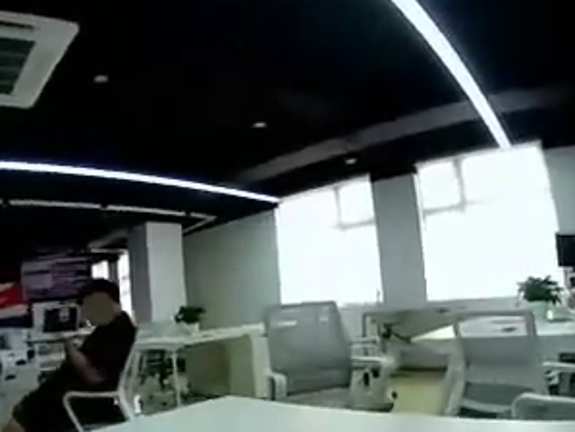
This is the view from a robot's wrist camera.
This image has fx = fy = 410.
### the spot at pixel x=379, y=33 further than 2 m from cam
yep

### Tell me how much more distant the spot at pixel x=255, y=236 is than the spot at pixel x=541, y=253. Give it in metres.
1.96

### Is the spot at pixel x=226, y=80 or is the spot at pixel x=83, y=423 the farther one from the camera?
spot at pixel x=226, y=80

